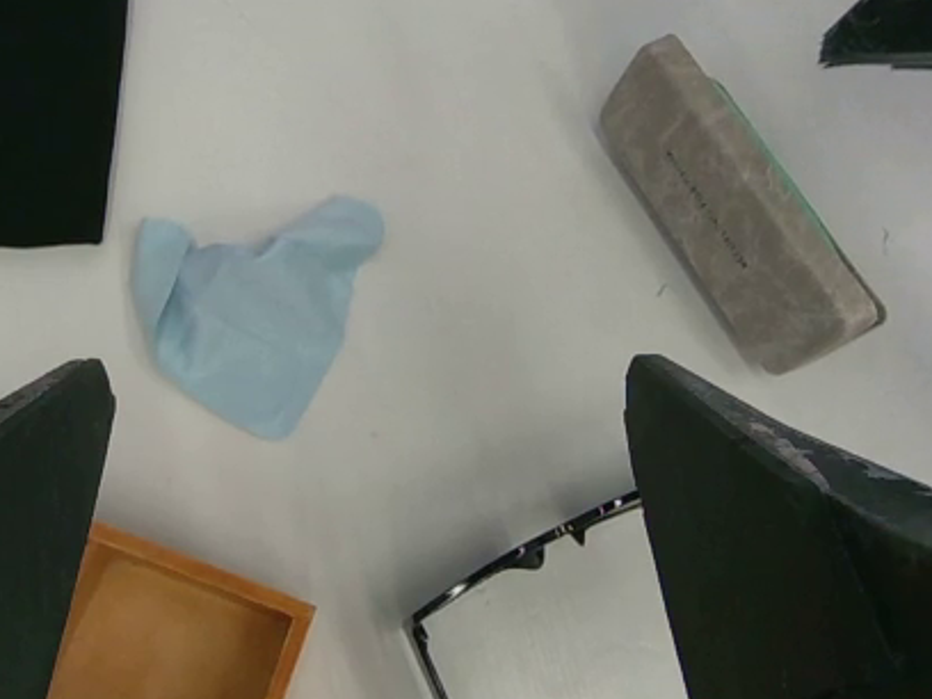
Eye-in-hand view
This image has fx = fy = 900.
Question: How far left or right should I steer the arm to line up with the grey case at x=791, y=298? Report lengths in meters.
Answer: 0.183 meters to the right

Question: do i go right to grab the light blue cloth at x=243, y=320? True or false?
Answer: False

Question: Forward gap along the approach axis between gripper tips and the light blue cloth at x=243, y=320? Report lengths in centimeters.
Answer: 16.1 centimeters

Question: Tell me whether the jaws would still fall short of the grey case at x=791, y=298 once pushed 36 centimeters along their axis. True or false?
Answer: False

